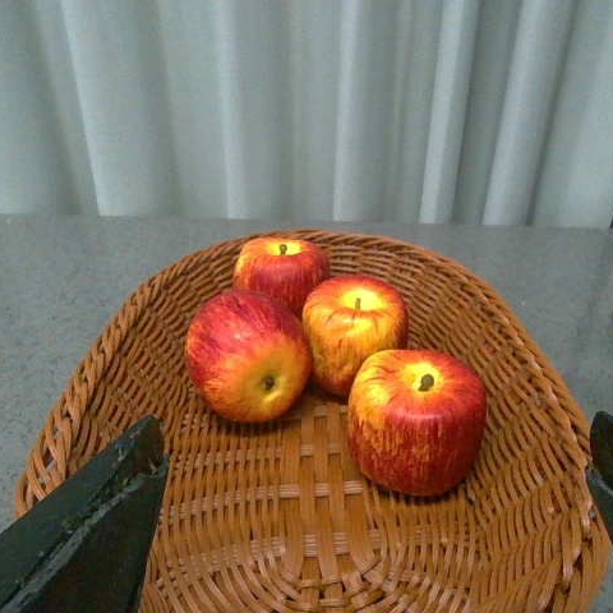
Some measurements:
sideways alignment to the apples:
4 centimeters to the right
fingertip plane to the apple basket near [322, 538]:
8 centimeters
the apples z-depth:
23 centimeters
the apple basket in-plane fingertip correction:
1 centimeter to the left and 14 centimeters down
